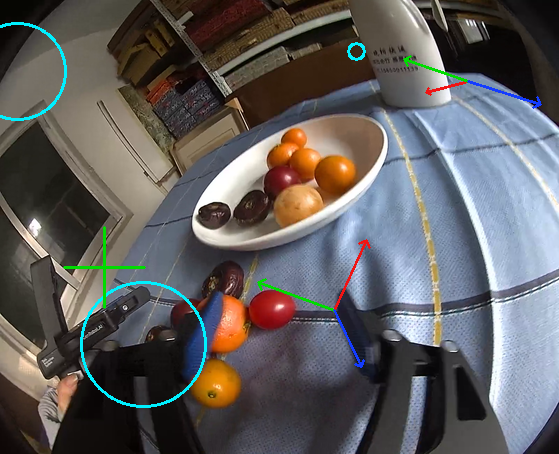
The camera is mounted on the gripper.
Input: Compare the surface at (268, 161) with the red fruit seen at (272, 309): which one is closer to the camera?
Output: red fruit seen at (272, 309)
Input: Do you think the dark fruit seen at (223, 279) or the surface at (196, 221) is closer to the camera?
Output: dark fruit seen at (223, 279)
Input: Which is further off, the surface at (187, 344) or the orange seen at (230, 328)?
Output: orange seen at (230, 328)
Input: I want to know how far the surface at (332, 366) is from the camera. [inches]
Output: 4.4
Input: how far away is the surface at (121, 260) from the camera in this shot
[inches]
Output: 40.7
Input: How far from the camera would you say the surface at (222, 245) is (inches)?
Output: 7.2
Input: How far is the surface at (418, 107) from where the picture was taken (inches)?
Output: 10.0
